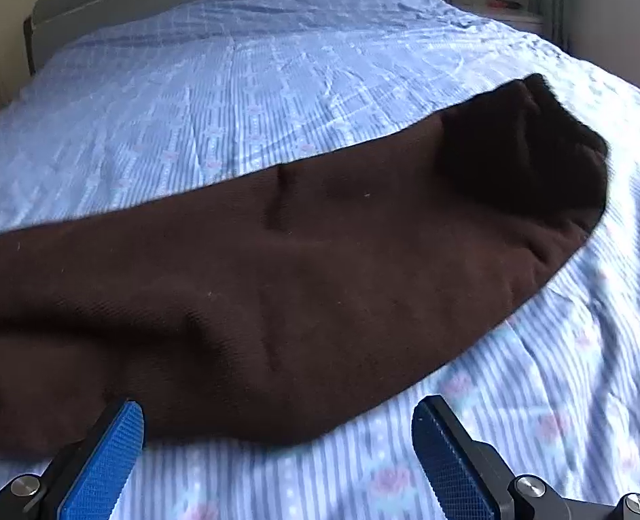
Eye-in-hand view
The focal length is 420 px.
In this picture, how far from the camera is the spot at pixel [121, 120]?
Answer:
599 millimetres
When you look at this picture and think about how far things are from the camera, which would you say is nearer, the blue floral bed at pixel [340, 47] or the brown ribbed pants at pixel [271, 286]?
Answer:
the brown ribbed pants
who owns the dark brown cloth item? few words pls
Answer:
can't tell from the photo
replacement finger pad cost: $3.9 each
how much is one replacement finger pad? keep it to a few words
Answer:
$3.9 each
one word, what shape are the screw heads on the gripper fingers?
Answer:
round
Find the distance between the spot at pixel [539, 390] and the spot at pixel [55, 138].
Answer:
778 millimetres
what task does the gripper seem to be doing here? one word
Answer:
folding
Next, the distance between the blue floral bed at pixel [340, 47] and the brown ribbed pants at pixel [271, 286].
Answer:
703 millimetres
